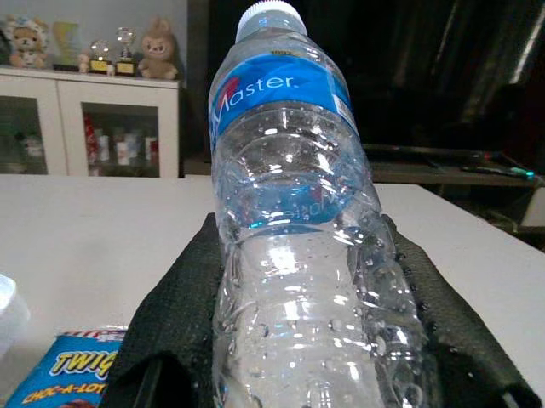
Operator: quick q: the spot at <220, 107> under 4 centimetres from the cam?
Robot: No
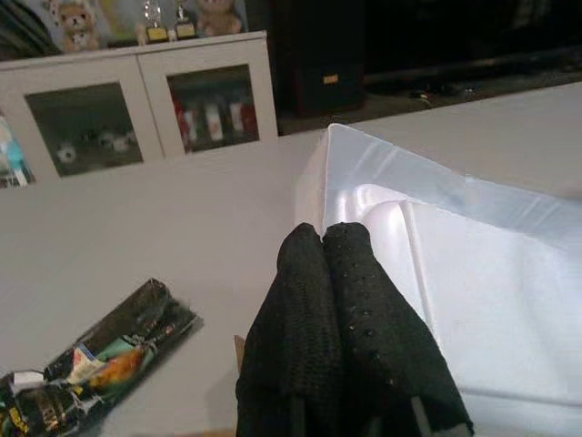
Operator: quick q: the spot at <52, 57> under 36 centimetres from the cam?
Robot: No
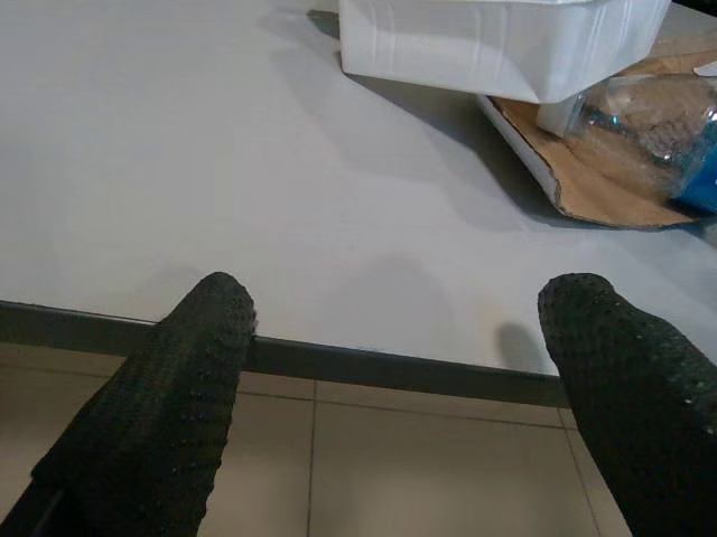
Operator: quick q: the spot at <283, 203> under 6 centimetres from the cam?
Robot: No
